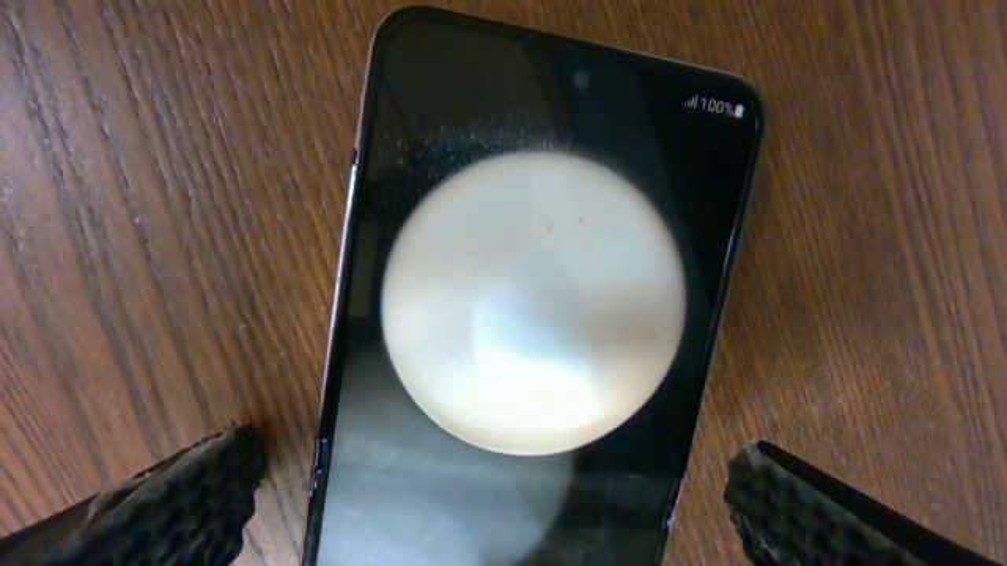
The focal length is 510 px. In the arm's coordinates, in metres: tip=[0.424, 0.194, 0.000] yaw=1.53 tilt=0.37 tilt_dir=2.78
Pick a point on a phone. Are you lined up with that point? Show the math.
Phone: pixel (488, 88)
Spot straight below the gripper: (498, 460)
Gap right in the picture ≈ -0.002 m
Gap up in the picture ≈ 0.068 m
Picture right, in the arm's axes = (cos(yaw), sin(yaw)) = (cos(1.53), sin(1.53)) = (0.041, 0.999)
Picture up, in the arm's axes = (-sin(yaw), cos(yaw)) = (-0.999, 0.041)
Move = gap right × picture right + gap up × picture up = -0.002 × (0.041, 0.999) + 0.068 × (-0.999, 0.041) = (-0.068, 0.001) m
Target = tip + move = (0.424, 0.194) + (-0.068, 0.001) = (0.356, 0.195) m
Length of the move = √((-0.068)² + 0.001²) = 0.068 m
Lined up (within 0.02 m)? 0.068 ≥ 0.02, so no
